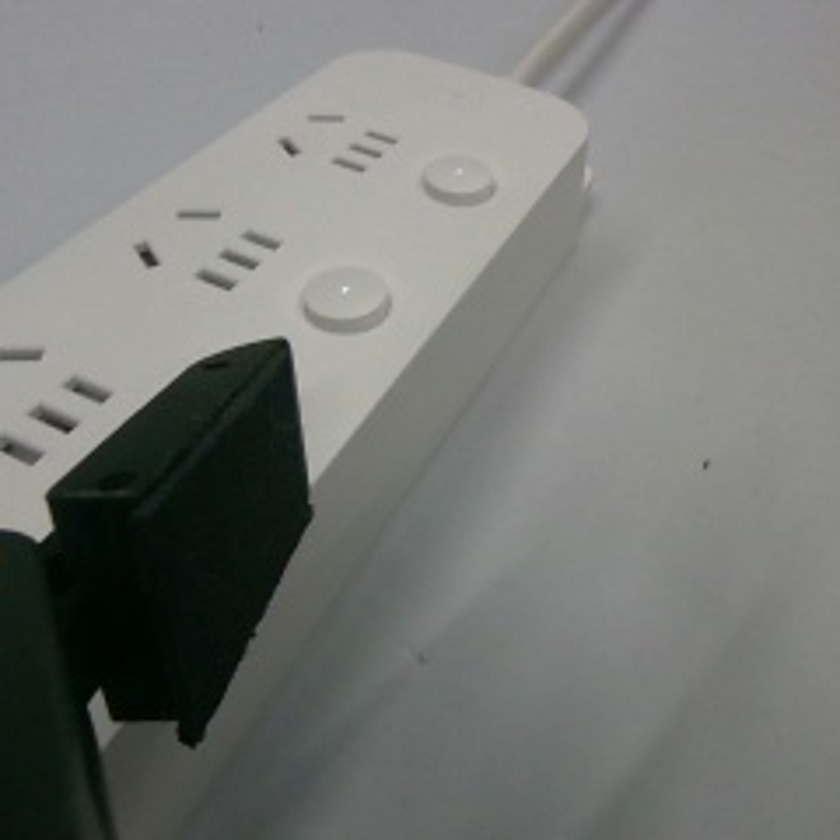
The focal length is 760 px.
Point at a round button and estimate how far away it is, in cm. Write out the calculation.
Location: (348, 302)
Edge pixels: (302, 299), (390, 299)
Size in the image = 390 − 302 = 88 px
True size ≈ 1.5 cm
Distance from the camera = focal length × true size / size in the image = 760 × 1.5 / 88 = 13.0 cm
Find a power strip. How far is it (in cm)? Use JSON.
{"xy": [358, 232], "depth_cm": 14.3}
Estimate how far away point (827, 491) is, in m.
0.153
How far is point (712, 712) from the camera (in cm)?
12.1
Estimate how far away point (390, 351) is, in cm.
12.4
